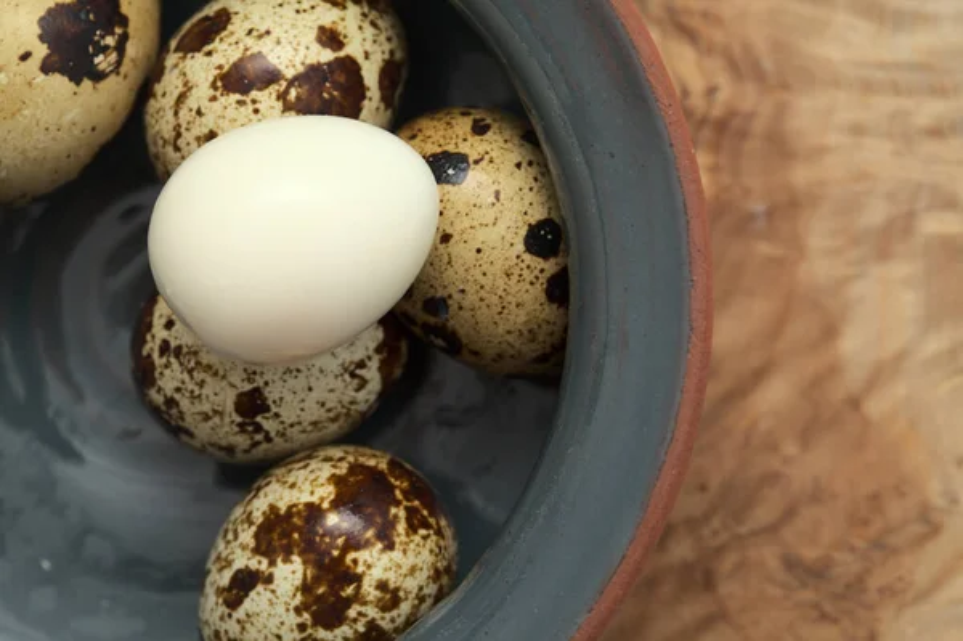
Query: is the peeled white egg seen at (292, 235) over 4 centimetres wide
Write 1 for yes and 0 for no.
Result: 0
